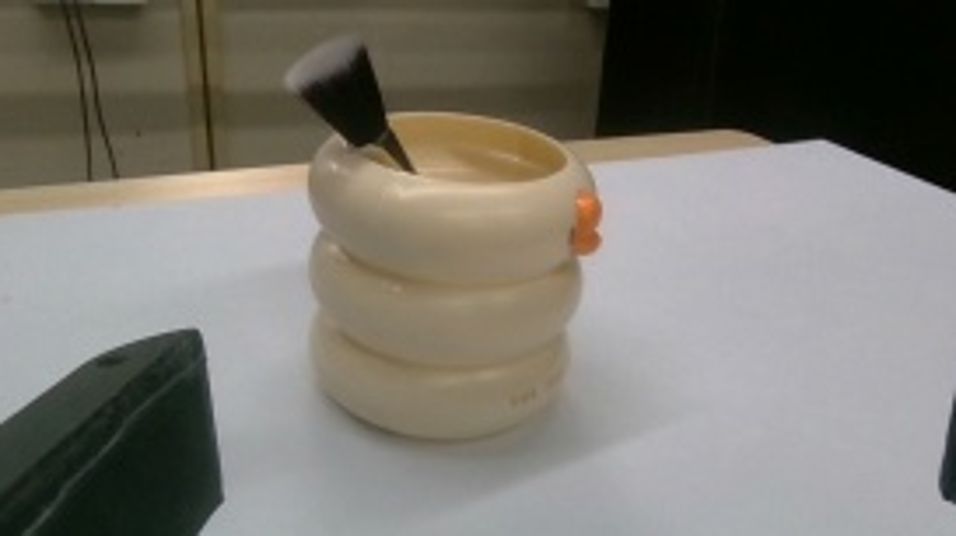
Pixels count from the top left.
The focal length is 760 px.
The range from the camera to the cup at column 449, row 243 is 24 cm.
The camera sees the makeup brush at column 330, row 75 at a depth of 23 cm.
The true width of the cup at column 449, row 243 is 9 cm.
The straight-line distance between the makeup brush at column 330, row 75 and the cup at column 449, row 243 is 6 cm.
